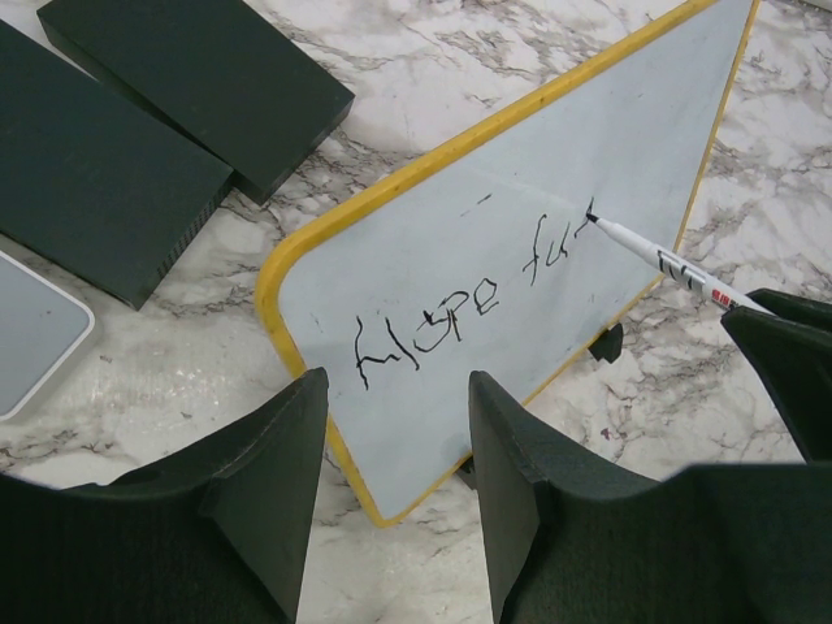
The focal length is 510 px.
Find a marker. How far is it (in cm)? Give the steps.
Location: (657, 256)
Opposite edges: (586, 215), (737, 304)
Span in pixels = sqrt((737 - 586)^2 + (304 - 215)^2) = 175 px
Actual span: about 8.1 cm
Depth = focal length * actual span / span in pixels = 510 * 8.1 / 175 = 23.6 cm
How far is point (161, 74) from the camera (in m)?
0.303
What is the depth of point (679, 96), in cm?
25.5
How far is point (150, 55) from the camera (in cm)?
30.3
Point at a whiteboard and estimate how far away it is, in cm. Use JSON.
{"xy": [460, 267], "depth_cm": 20.6}
